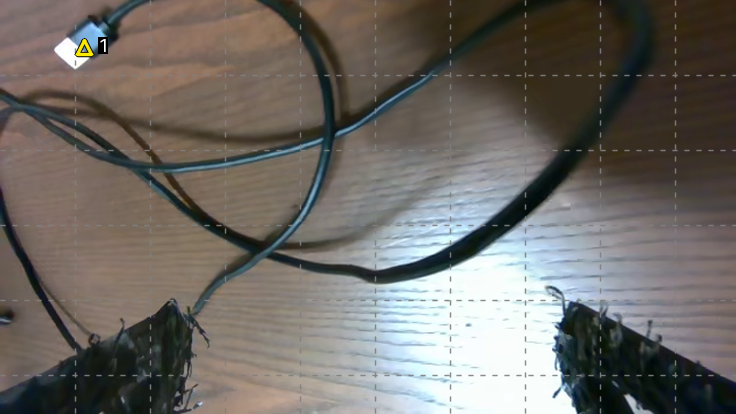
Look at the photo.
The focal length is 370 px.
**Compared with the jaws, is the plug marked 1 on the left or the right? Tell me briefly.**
My answer: left.

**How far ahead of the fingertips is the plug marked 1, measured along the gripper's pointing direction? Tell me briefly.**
0.142 m.

